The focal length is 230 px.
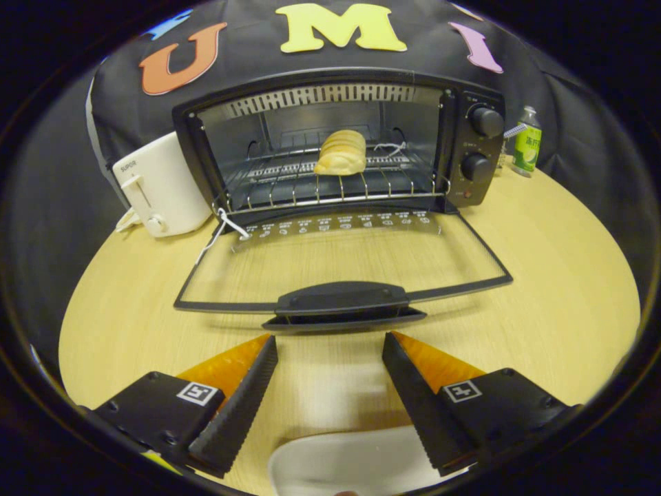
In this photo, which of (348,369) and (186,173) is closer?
(348,369)

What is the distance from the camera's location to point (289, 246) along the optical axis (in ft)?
0.78

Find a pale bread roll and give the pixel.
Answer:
[340, 153]

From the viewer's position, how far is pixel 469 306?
0.16 m

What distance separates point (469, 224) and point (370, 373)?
0.21m

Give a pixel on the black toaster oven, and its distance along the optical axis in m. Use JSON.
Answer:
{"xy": [477, 145], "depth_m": 0.169}

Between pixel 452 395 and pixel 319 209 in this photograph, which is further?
pixel 319 209

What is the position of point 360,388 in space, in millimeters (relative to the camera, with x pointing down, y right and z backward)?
(110, 21, -126)

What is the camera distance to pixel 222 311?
0.13 m

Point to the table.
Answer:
(559, 302)

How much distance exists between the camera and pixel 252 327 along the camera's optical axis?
0.17m

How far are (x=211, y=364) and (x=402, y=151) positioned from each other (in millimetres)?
348

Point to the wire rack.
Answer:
(298, 190)

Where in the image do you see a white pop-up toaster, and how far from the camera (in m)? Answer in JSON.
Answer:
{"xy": [161, 182], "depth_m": 0.206}

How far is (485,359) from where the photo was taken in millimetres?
122

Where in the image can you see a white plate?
(339, 461)

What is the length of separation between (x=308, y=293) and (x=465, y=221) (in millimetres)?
211

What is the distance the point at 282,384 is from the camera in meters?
0.13

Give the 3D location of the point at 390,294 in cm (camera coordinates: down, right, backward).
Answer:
(3.2, 3.6, -13.1)

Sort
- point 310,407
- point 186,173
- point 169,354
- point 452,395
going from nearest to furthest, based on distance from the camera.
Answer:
point 452,395
point 310,407
point 169,354
point 186,173

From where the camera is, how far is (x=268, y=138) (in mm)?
348

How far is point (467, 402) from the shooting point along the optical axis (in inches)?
1.97

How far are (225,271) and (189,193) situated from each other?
0.426ft
